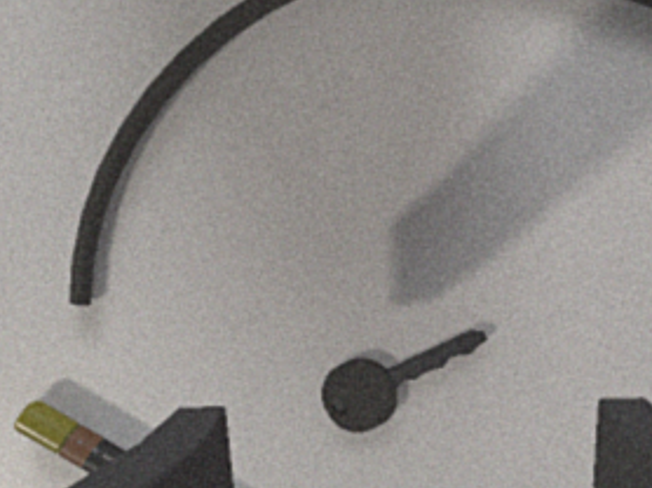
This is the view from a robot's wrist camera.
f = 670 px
From where this photo was taken, how far away is the key @ (381, 383)?
A: 6.7in B: 3.9in
A
From where this photo was taken, how far away is the point at (261, 273)?
A: 4.7in B: 9.9in C: 6.8in D: 14.3in
C
From where this photo was taken, how far away is the point at (418, 120)?
A: 15.4in B: 23.9in C: 6.4in D: 10.0in
C
From where this photo was taken, how far away is the point at (423, 369)?
A: 1.3in B: 2.2in C: 6.7in D: 3.8in
C
From where this photo was taken, how far away is the point at (561, 36)?
A: 3.4in B: 6.2in C: 1.0in D: 1.8in
B
From where this photo was taken, how far away is the point at (303, 22)?
A: 6.4in B: 3.5in
A
What's the spatial distance between the key @ (381, 383) and the point at (423, 369)?
0.5in
